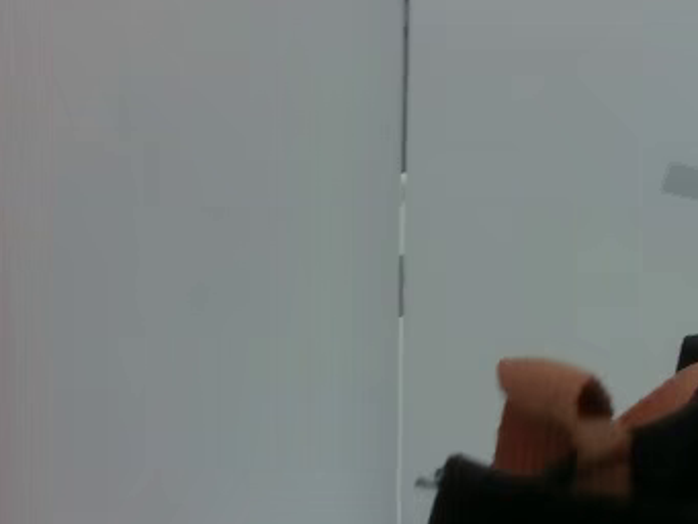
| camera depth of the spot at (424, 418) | 91.4 cm |
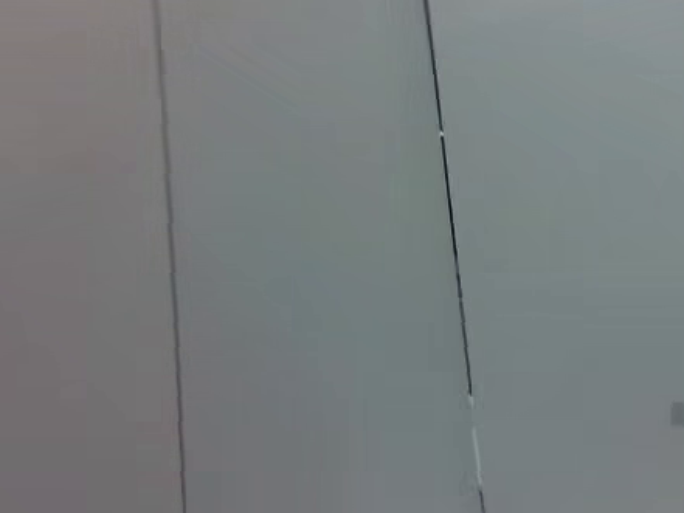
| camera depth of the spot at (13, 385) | 50.8 cm |
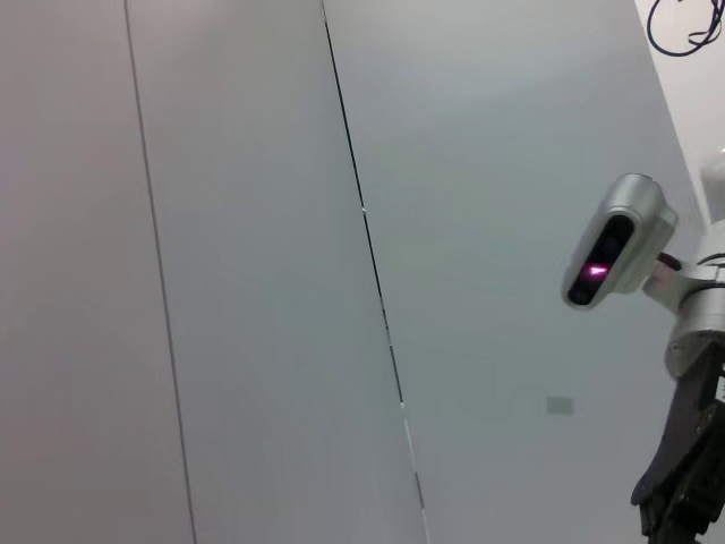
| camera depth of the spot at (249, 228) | 74.5 cm |
